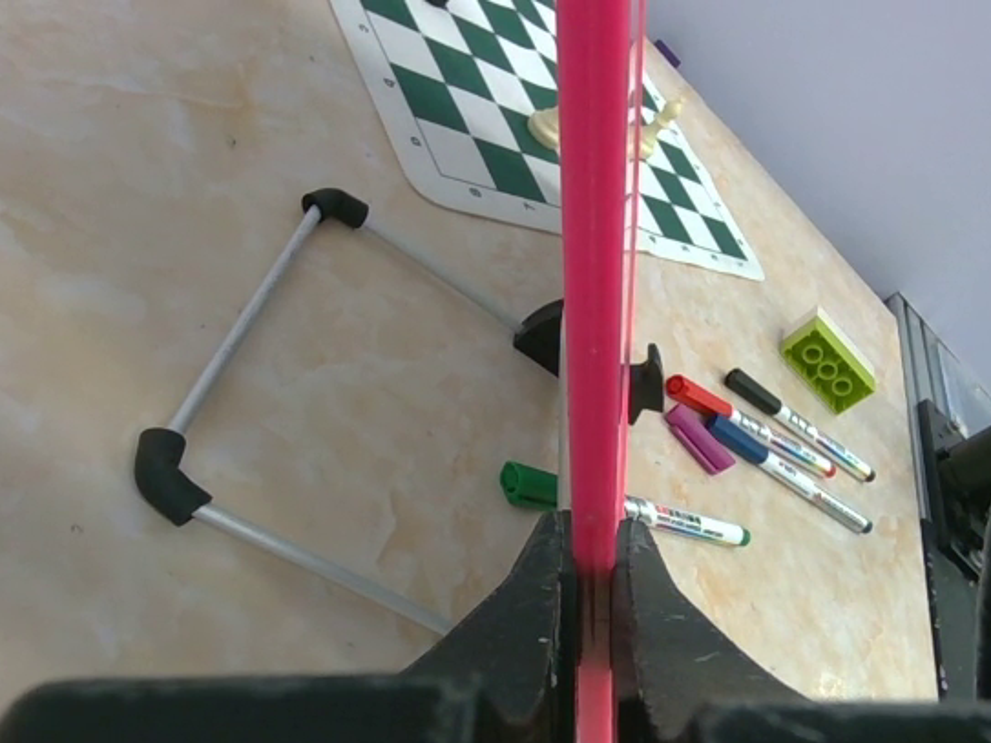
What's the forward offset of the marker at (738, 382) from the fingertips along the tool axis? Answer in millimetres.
240 mm
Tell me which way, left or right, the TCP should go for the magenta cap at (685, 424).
right
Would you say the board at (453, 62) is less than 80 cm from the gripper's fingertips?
yes
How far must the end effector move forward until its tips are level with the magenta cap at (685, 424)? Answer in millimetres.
179 mm
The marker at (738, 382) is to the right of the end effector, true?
yes
